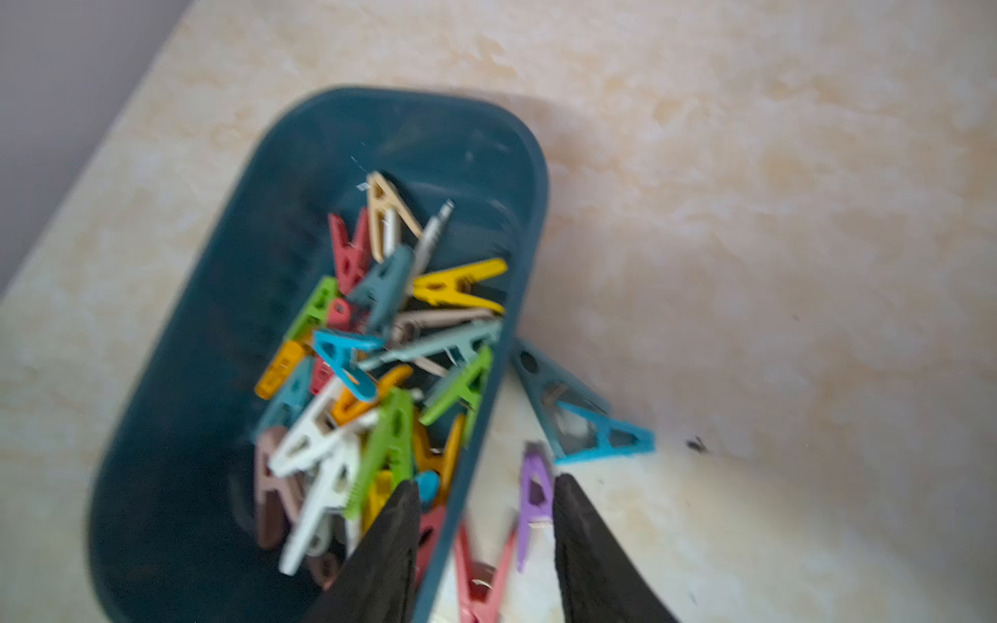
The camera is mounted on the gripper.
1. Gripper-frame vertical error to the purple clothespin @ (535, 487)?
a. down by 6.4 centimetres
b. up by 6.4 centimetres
a
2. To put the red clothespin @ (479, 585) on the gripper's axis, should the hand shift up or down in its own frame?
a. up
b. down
b
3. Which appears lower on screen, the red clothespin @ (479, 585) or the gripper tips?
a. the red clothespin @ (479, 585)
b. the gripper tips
a
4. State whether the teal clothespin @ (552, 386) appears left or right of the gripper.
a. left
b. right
b
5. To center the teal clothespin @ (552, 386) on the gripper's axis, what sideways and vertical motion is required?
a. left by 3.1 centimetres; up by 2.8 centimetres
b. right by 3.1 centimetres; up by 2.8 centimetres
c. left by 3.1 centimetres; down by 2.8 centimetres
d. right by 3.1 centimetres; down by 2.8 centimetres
d
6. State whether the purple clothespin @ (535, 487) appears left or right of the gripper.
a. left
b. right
b
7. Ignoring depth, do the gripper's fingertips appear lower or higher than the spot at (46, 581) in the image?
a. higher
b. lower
a
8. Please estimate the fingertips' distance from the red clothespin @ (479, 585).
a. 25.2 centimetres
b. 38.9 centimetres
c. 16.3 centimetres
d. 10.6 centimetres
d
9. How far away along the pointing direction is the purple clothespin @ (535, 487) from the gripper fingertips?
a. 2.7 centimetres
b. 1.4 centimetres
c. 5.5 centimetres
c
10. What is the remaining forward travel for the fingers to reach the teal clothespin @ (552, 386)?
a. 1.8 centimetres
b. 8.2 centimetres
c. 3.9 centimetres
b
